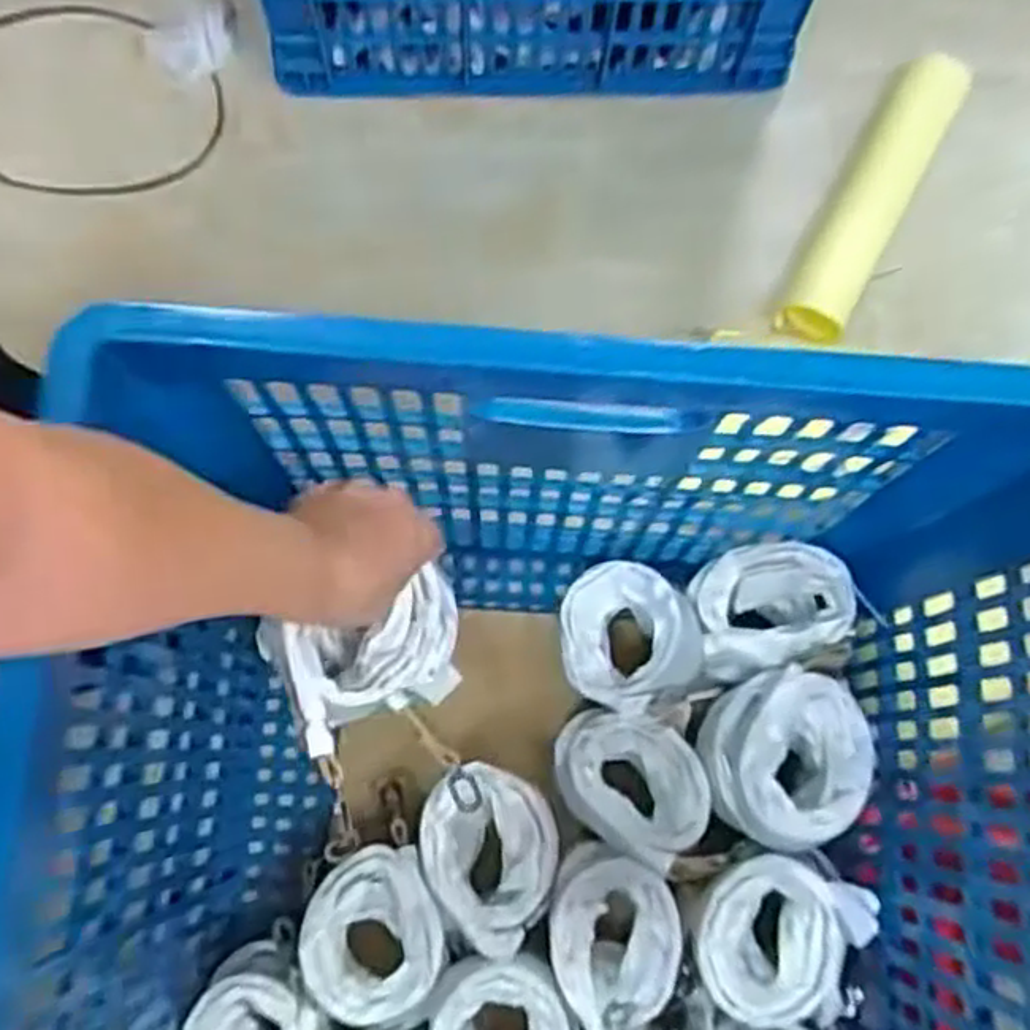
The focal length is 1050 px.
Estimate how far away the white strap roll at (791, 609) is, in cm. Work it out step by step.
Edges: (700, 625), (852, 576)
Real size ≈ 11.4 cm
Size in the image = √((852 − 700)² + (625 − 576)²) = 160 px
Distance = focal length × real size / size in the image = 1050 × 11.4 / 160 = 74.8 cm
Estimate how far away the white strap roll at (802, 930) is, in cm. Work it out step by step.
Edges: (692, 930), (878, 930)
Real size ≈ 11.9 cm
Size in the image = 878 − 692 = 186 px
Distance = focal length × real size / size in the image = 1050 × 11.9 / 186 = 67.2 cm
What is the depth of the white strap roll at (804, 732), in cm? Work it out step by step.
Edges: (791, 665), (790, 852)
Real size ≈ 12.2 cm
Size in the image = √((791 − 790)² + (852 − 665)²) = 187 px
Distance = focal length × real size / size in the image = 1050 × 12.2 / 187 = 68.5 cm
